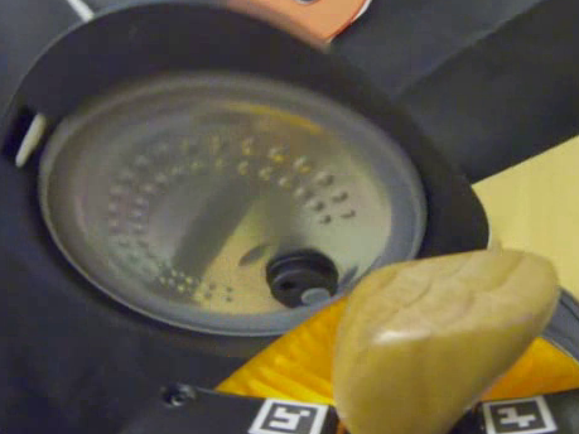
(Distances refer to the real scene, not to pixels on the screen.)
how far between the point at <184, 398> and the point at <530, 99>
A rough figure will do. Answer in a sentence.

The real-world distance between the point at <184, 398> and the point at <530, 99> is approximately 645 millimeters.

In the actual world, the point at <473, 96> is how far from the point at <560, 188>? A rough figure will do. Answer in a sentence.

The real-world distance between the point at <473, 96> and the point at <560, 188> is approximately 240 millimeters.

Which is closer: the point at <478, 414>, the point at <530, 99>? Answer in a sentence.

Of the two, the point at <478, 414> and the point at <530, 99>, the one nearest the camera is the point at <478, 414>.

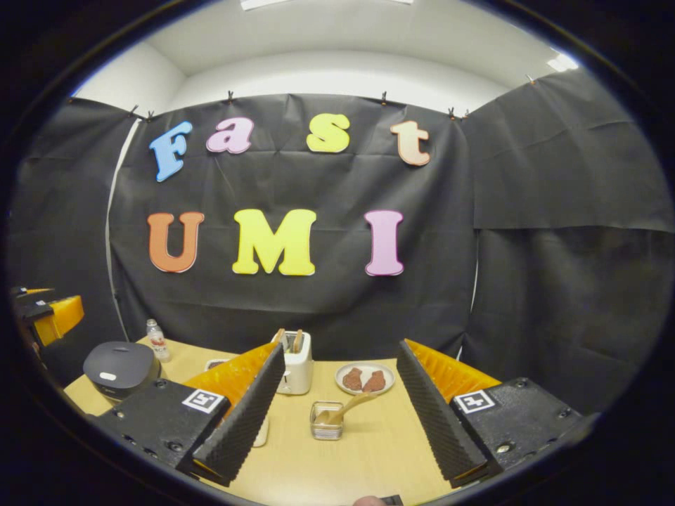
how far between the point at <289, 289> and the point at <510, 359>
A rough figure will do. Answer in a sentence.

The real-world distance between the point at <289, 289> and the point at <510, 359> is approximately 1008 millimeters.

In the actual world, the point at <486, 193> is how far from the point at <399, 156>? A rough figure will do. Answer in a sentence.

The real-world distance between the point at <486, 193> and the point at <399, 156> is approximately 456 millimeters.

Which is closer: the point at <510, 359>, the point at <486, 193>? Answer in a sentence.

Of the two, the point at <510, 359> and the point at <486, 193>, the one nearest the camera is the point at <510, 359>.

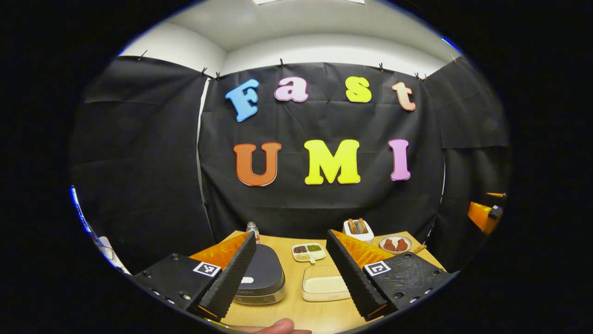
how far between the point at <236, 94> and the point at <369, 84>
A rough figure will do. Answer in a sentence.

The real-world distance between the point at <236, 94> and the point at <369, 84> is approximately 947 millimeters.

In the actual world, the point at <198, 153> is how far from the point at <294, 263>? A rough figure will do. Answer in a sentence.

The real-world distance between the point at <198, 153> and the point at <294, 263> is approximately 999 millimeters.

Which is closer: the point at <294, 263>, the point at <307, 275>? Answer in a sentence.

Of the two, the point at <294, 263> and the point at <307, 275>, the one nearest the camera is the point at <307, 275>.

